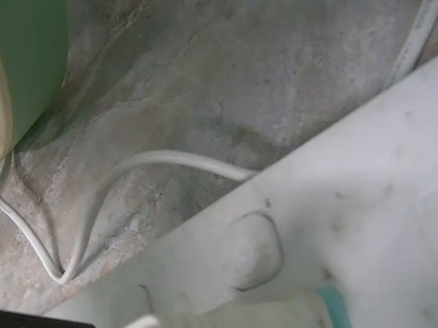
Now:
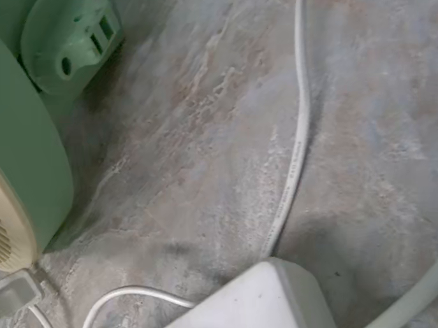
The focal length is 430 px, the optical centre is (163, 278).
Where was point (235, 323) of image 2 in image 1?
[365, 158]
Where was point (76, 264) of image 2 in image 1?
[67, 157]
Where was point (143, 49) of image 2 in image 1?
out of view
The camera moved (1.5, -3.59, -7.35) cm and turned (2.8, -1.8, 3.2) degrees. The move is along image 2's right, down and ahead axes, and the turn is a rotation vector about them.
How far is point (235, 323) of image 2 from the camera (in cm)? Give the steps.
In image 1: (365, 158)
Lens distortion: small, but non-square pixels can throw off triangulation
Depth by eye ≈ 15.9 cm
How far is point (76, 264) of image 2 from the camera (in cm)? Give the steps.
In image 1: (67, 157)
Lens distortion: small, but non-square pixels can throw off triangulation
Depth by eye ≈ 29.8 cm
